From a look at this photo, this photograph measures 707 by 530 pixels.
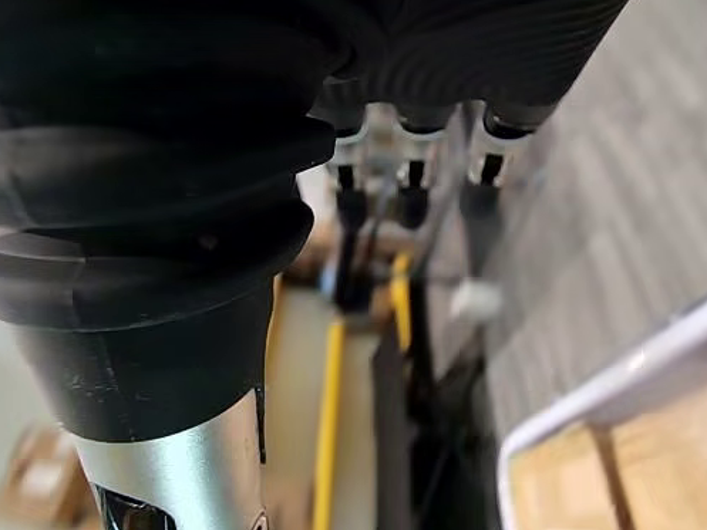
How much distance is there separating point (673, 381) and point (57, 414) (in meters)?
0.26

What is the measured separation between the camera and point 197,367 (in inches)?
2.92

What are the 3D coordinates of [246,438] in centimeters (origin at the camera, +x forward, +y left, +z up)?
(9.3, 2.3, -3.8)

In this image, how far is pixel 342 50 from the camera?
6.7 centimetres

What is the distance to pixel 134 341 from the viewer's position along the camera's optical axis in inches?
2.61

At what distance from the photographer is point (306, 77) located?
2.47 inches

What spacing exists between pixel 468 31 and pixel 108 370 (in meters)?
0.08

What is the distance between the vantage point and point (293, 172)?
0.220 ft

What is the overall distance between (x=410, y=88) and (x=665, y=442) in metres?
0.23

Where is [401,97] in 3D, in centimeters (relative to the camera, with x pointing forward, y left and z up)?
(10.0, -1.1, 3.9)

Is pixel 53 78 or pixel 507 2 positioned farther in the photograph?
pixel 507 2

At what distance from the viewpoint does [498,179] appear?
0.559 ft

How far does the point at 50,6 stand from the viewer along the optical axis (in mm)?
41

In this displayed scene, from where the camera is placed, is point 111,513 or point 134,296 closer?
point 134,296

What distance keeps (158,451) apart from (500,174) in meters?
0.14

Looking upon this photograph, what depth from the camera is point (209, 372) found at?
0.251ft

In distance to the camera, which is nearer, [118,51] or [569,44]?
[118,51]

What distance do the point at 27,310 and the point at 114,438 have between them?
0.103 feet

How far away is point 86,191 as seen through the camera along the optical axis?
1.95 inches

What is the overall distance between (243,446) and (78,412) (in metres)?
0.03

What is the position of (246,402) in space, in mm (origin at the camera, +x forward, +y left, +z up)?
(88, 22, -28)
